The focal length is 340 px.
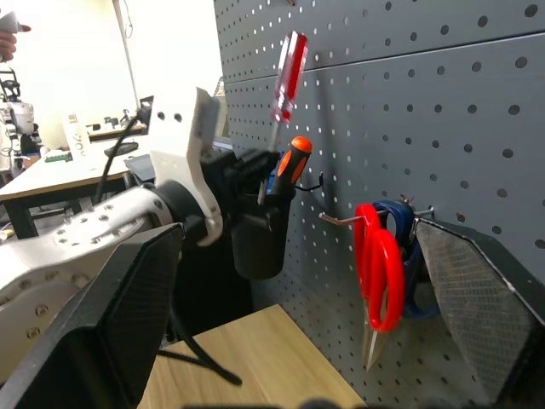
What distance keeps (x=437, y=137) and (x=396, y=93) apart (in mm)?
50

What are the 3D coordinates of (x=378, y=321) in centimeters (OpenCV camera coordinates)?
(7.7, 8.2, 23.4)

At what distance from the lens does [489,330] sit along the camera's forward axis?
72 mm

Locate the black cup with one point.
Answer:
(256, 239)

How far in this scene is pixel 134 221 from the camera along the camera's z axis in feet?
0.73

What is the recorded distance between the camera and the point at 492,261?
0.236 feet

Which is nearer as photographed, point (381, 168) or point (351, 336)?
point (381, 168)

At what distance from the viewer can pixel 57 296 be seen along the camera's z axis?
179 mm

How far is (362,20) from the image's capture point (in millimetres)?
275

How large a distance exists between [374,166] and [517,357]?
0.846 feet

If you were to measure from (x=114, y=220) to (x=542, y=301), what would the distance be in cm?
21.7

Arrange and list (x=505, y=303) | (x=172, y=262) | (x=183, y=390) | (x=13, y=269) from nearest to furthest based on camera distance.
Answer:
(x=505, y=303), (x=172, y=262), (x=13, y=269), (x=183, y=390)

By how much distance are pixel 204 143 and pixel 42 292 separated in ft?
0.46

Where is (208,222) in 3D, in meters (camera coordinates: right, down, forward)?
(-0.047, 0.014, 0.259)

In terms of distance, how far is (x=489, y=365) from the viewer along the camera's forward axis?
72 millimetres

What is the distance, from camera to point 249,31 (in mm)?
488

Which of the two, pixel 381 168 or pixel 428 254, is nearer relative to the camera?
pixel 428 254

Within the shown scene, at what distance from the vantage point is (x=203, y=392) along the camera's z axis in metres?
0.45
